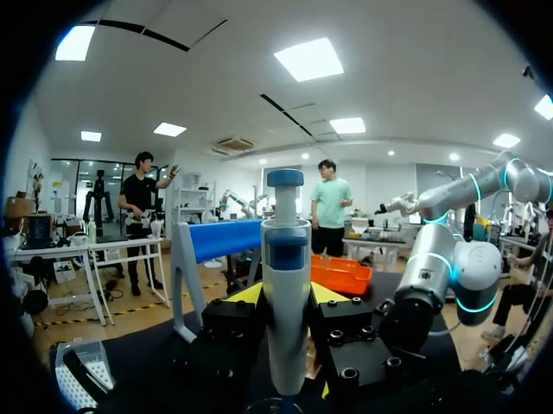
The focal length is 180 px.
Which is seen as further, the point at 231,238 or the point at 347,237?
the point at 347,237

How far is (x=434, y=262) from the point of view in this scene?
0.220 meters

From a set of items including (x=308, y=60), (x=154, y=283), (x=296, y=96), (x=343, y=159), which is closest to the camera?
(x=308, y=60)

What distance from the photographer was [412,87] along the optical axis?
1463mm

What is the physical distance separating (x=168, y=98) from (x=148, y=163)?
1.243 m

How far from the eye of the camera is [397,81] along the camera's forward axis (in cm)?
146.1

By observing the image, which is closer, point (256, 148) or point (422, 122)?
point (422, 122)

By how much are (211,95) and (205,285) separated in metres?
2.664

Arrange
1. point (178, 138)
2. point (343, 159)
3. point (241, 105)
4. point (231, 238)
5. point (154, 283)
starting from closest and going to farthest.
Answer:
point (231, 238)
point (154, 283)
point (241, 105)
point (178, 138)
point (343, 159)

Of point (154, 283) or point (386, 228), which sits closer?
point (154, 283)

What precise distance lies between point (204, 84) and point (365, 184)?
4684mm

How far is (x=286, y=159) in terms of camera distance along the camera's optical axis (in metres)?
5.194

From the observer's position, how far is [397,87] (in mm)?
1582

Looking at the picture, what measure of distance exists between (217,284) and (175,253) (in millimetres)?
2293

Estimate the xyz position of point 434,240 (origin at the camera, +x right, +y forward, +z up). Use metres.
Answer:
(0.275, 0.256, -0.045)

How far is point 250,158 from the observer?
4.997m

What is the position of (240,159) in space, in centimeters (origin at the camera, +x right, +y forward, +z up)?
(-128.9, 501.6, 164.7)

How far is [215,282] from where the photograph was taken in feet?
7.576

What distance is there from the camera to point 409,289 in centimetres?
21.6

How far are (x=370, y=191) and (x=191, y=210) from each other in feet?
16.439

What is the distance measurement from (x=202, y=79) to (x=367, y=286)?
104.00 inches

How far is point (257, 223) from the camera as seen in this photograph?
46.3cm

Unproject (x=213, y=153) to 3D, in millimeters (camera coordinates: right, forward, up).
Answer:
(-2025, 4713, 1790)
